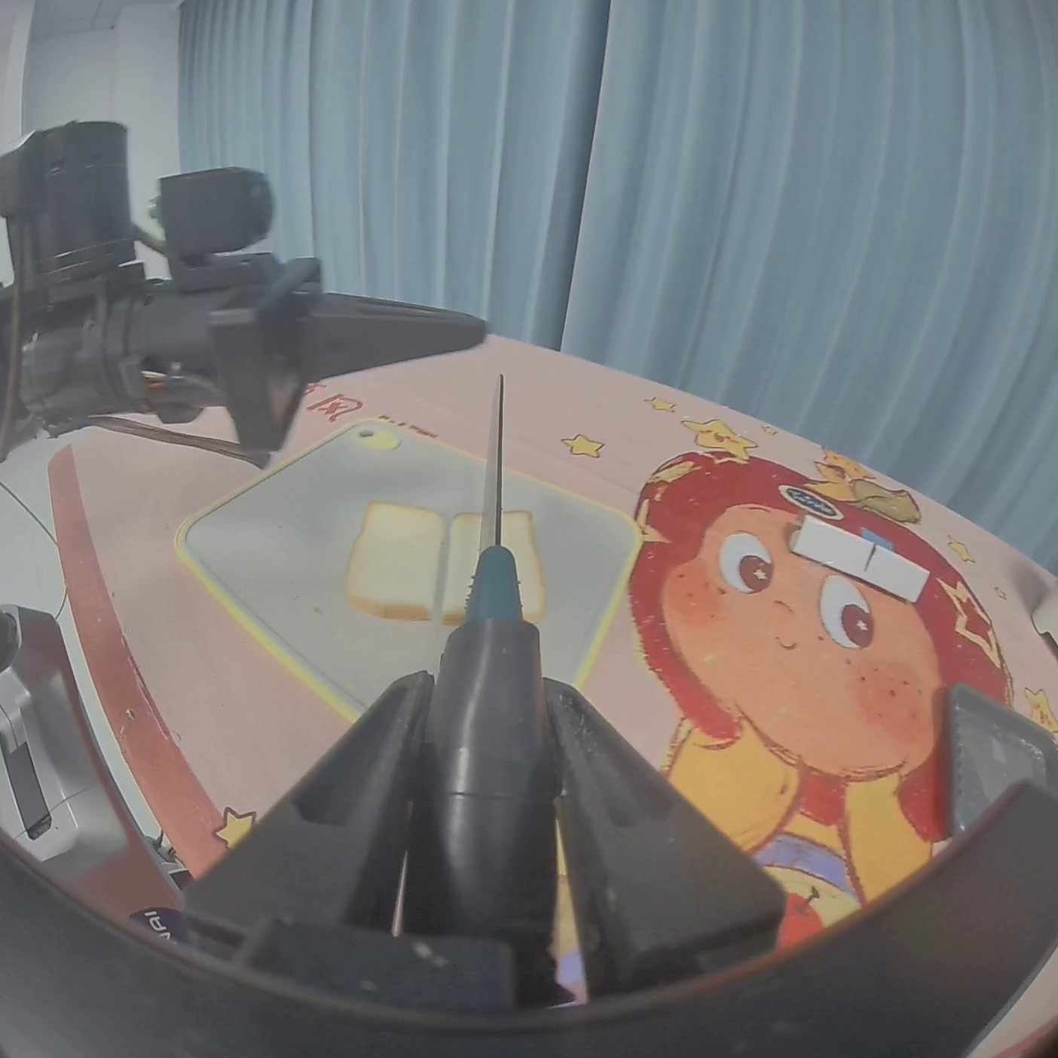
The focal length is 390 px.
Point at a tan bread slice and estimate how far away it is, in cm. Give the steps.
Pixel: (395, 551)
Edge pixels: (350, 555), (437, 567)
Apparent size = sqrt((437 - 350)^2 + (567 - 555)^2) = 88 px
Physical size: about 4.8 cm
Depth = focal length * physical size / apparent size = 390 * 4.8 / 88 = 21.3 cm
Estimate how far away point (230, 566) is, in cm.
20.2
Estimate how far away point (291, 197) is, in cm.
135.8
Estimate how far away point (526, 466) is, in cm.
30.8
